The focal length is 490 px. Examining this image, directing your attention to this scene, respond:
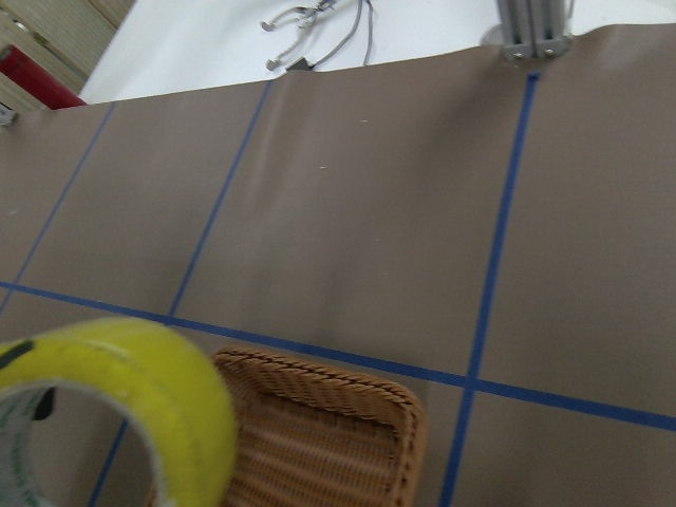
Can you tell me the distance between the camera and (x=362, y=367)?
1.601 ft

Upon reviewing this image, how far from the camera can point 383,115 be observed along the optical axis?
621 millimetres

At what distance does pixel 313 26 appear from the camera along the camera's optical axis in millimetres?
949

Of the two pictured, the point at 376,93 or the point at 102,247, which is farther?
the point at 102,247

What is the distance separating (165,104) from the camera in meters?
0.88

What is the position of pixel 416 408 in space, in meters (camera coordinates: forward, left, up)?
(0.375, -0.060, -0.120)

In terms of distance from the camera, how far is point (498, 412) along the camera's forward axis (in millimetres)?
414

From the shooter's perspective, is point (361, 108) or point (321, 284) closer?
point (321, 284)

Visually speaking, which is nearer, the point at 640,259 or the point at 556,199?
the point at 640,259

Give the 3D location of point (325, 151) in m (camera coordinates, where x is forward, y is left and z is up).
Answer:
(0.641, 0.016, 0.132)

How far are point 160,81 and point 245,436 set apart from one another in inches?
35.99

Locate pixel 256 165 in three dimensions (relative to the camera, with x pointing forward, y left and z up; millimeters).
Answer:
(691, 116, 123)

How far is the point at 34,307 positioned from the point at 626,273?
83.4cm

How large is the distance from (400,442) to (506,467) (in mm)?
86

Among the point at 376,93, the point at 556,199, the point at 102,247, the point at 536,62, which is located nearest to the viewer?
the point at 556,199

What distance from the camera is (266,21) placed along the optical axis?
1.04 metres

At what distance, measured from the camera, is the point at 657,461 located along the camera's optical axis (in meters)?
0.35

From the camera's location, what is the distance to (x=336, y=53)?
88.1cm

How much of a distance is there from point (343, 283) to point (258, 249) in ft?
0.46

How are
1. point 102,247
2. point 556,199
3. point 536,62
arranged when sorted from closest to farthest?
1. point 556,199
2. point 536,62
3. point 102,247

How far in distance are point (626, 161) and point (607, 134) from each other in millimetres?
35

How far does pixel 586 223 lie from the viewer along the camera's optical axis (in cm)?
44.8

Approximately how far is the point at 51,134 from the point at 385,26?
731mm
